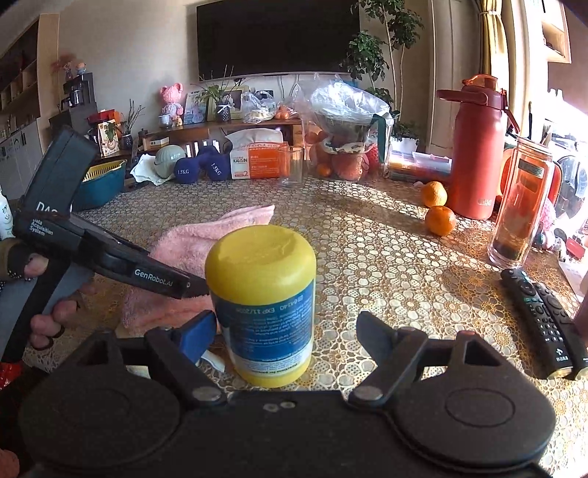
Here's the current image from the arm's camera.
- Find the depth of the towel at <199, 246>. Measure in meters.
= 0.243
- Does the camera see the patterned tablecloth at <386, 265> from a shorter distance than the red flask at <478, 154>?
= yes
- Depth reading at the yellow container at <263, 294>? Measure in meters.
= 0.130
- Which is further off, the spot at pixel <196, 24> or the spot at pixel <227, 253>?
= spot at pixel <196, 24>
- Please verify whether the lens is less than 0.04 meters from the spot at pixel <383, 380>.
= no
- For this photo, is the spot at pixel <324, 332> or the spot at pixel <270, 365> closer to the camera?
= spot at pixel <270, 365>
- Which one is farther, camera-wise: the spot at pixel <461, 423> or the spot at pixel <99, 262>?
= spot at pixel <99, 262>
